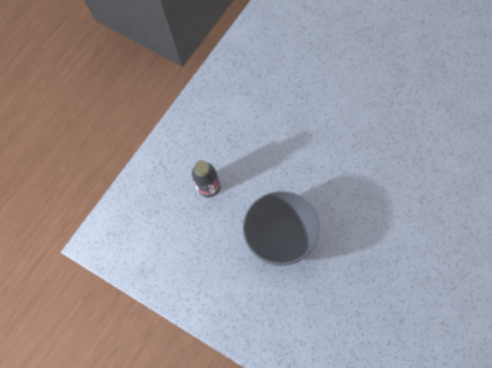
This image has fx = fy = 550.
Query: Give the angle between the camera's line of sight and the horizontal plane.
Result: 67 deg
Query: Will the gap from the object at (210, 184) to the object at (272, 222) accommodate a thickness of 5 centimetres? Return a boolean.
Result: True
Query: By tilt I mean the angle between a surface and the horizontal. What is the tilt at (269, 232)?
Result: 2 deg
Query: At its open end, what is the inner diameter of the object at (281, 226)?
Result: 15 centimetres
